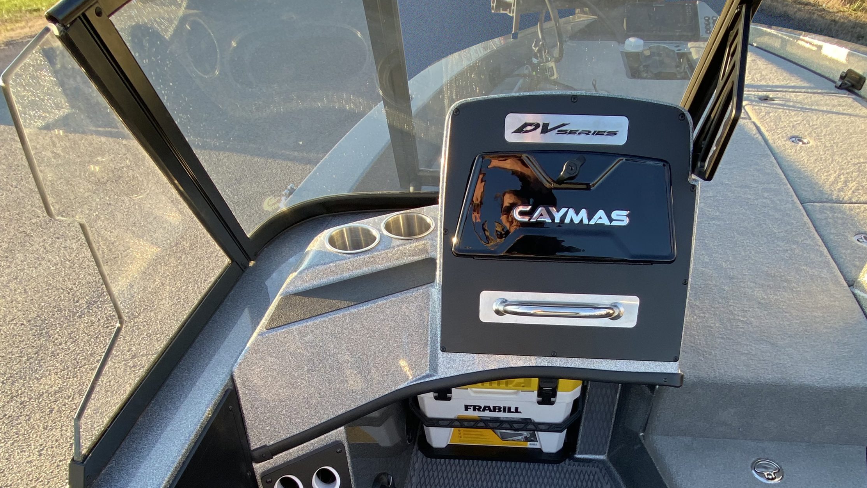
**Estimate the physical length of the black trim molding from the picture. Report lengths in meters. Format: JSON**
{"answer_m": 0.8}

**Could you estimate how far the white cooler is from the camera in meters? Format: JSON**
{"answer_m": 1.5}

